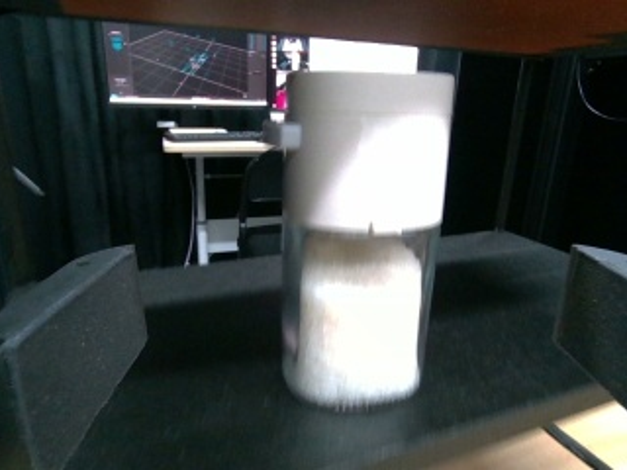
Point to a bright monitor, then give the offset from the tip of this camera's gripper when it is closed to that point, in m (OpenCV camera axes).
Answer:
[185, 63], offset (-0.556, -0.740, 1.680)

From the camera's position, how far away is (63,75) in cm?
168.5

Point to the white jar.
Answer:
(365, 235)

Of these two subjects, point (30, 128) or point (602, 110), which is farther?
point (30, 128)

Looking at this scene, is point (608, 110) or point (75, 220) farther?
point (75, 220)

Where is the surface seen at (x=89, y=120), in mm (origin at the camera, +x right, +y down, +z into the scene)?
(-950, -486, 1765)

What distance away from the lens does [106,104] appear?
69.71 inches

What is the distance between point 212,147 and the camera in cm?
119.4

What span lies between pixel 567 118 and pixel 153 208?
165.8 cm

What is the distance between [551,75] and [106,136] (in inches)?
65.96

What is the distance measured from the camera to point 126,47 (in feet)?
5.475

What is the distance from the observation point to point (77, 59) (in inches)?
67.27

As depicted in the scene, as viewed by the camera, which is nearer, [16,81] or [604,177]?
[604,177]

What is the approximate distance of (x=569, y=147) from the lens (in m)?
1.264

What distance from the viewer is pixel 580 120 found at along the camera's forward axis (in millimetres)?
1261

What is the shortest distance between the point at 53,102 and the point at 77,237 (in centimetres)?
57.5

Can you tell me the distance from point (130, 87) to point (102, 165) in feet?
1.193

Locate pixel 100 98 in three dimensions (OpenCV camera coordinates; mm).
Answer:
(-897, -575, 1760)

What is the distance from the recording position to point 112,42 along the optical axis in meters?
1.642
